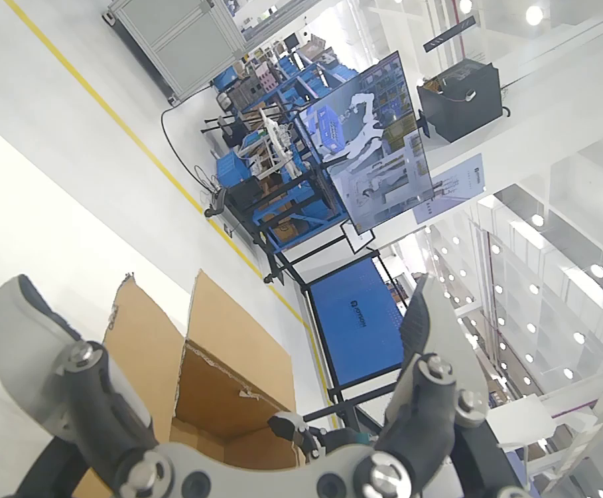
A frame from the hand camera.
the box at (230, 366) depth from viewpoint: 433 mm
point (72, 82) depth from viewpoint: 1732 mm
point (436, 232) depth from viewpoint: 5493 mm
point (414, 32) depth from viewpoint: 4925 mm
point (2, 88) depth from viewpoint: 1231 mm
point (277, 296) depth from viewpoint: 3238 mm
